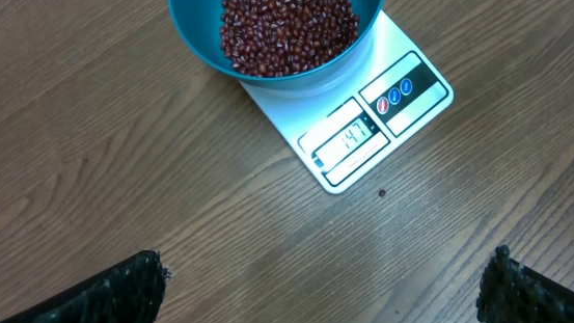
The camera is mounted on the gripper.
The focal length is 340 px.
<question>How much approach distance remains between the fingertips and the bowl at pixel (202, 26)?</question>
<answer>The remaining forward travel before the fingers are even with the bowl at pixel (202, 26) is 9.2in.</answer>
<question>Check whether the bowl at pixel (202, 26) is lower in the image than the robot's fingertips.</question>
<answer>No.</answer>
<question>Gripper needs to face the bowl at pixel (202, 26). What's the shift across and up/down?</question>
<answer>To aim the arm at the bowl at pixel (202, 26), jog it 4.2in left and 1.7in up.</answer>
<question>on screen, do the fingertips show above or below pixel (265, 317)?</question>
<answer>The fingertips appear above pixel (265, 317) in the image.</answer>
